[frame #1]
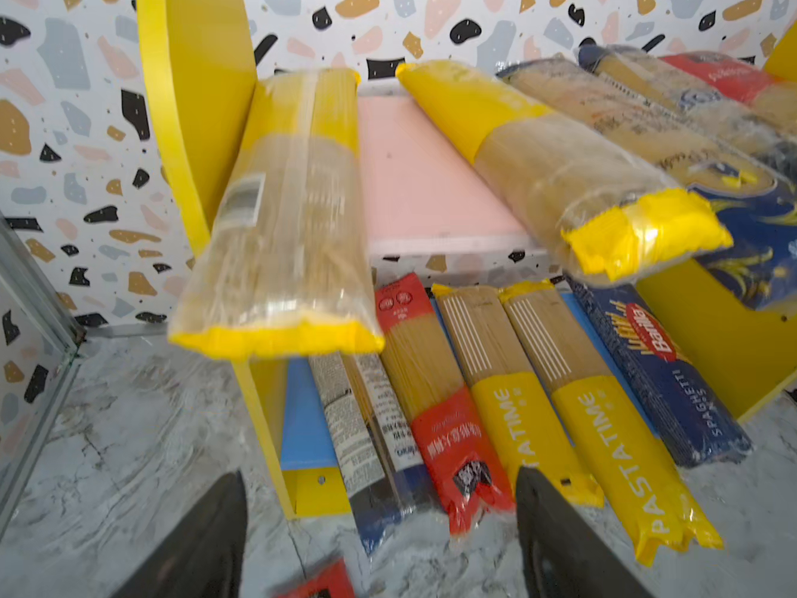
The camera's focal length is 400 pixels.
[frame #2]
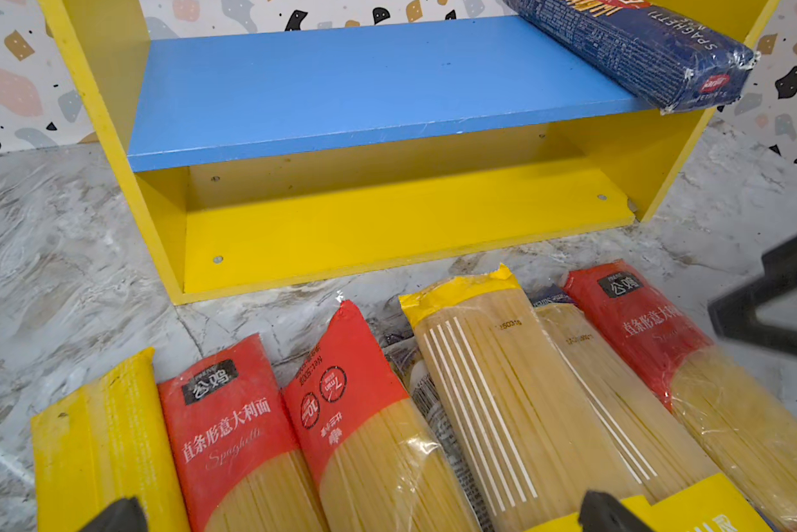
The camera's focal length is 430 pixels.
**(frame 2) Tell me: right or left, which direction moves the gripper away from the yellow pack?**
Right.

